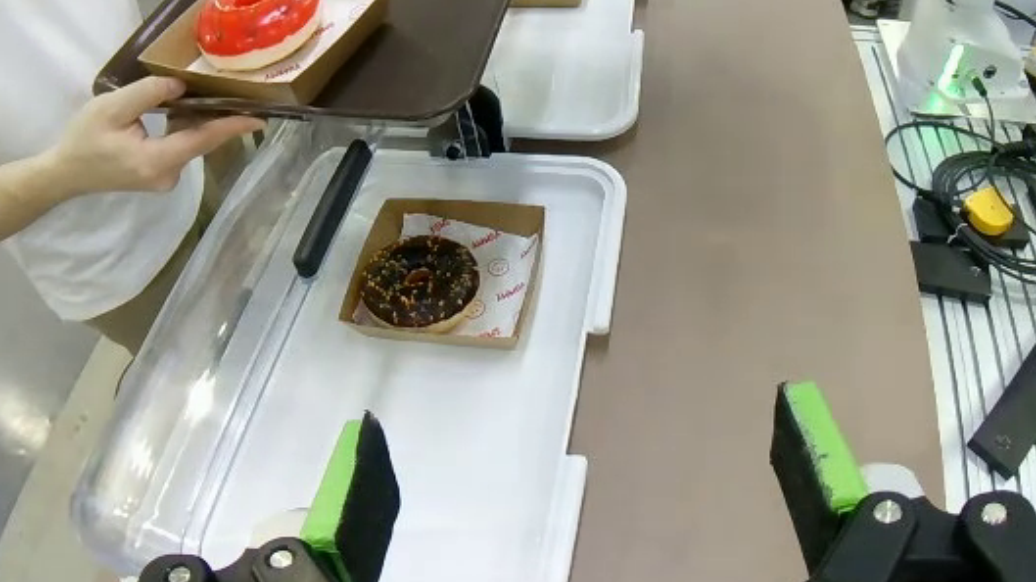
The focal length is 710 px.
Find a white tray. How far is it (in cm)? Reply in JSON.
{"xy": [565, 67], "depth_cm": 75.1}
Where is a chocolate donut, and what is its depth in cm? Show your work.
Location: (422, 283)
Opposite edges: (363, 275), (476, 289)
Apparent size = √((476 − 363)² + (289 − 275)²) = 114 px
Real size ≈ 9.0 cm
Distance from the camera = focal length × real size ÷ apparent size = 710 × 9.0 ÷ 114 = 56.1 cm
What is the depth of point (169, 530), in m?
0.292
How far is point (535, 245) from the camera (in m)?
0.573
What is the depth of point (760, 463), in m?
0.443
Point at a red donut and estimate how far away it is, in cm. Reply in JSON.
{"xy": [265, 14], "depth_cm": 43.7}
